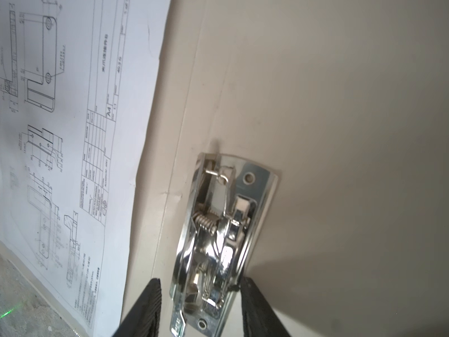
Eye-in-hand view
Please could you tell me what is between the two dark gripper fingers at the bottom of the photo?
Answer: The lower end of a shiny metal latch-like part
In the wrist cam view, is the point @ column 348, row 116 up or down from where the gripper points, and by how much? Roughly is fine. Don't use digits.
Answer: three inches up
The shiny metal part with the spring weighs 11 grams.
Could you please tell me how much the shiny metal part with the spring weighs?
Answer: The shiny metal part with the spring weighs 11 grams.
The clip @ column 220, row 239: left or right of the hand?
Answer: right
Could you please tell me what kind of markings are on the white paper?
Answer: The paper is printed with technical line drawings and a table in dark ink.
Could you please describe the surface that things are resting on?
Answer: A plain beige, tabletop-like surface
